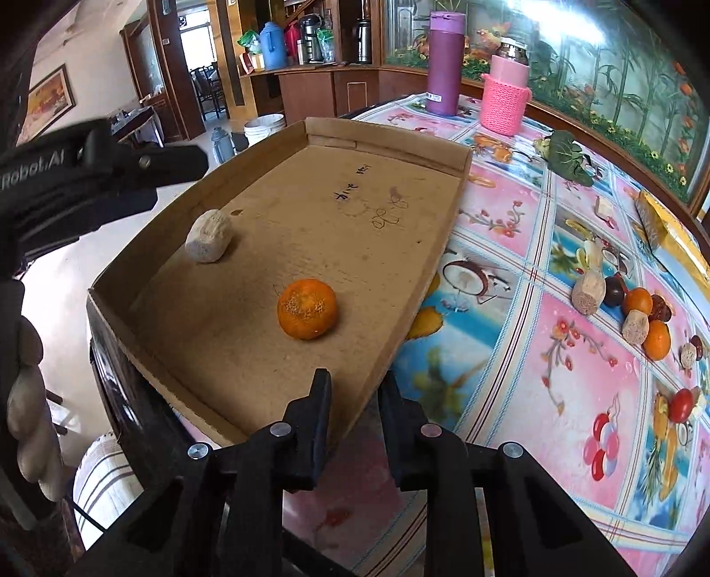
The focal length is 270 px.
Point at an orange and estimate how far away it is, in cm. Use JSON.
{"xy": [307, 309], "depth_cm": 13.5}
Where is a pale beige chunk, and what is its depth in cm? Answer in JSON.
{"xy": [209, 235], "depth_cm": 16.8}
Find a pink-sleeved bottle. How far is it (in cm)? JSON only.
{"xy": [506, 96], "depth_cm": 28.6}
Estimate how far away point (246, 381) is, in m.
0.137
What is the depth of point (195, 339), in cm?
15.1
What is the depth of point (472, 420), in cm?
12.3
